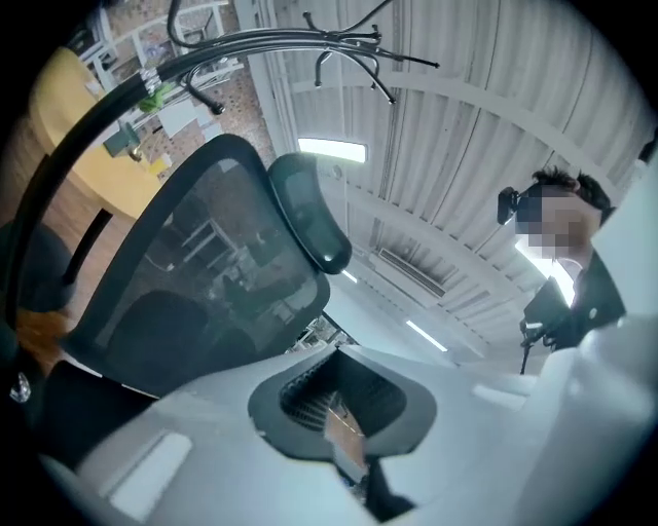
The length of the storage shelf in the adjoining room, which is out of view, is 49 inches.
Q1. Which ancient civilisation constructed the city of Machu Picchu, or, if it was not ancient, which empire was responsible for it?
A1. Machu Picchu was constructed by the Inca Empire in the fifteenth century.

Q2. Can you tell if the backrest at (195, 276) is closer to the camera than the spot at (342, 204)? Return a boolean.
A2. true

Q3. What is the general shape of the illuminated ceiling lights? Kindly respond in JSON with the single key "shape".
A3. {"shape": "rectangular"}

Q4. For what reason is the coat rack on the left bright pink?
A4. The coat rack is black, not pink.

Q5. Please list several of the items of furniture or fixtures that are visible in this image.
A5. Office chair, coat rack, table, ceiling lights

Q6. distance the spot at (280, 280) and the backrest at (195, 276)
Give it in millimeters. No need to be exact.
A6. 183

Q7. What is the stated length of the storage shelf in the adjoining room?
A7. The stated length of the storage shelf is 49 inches.

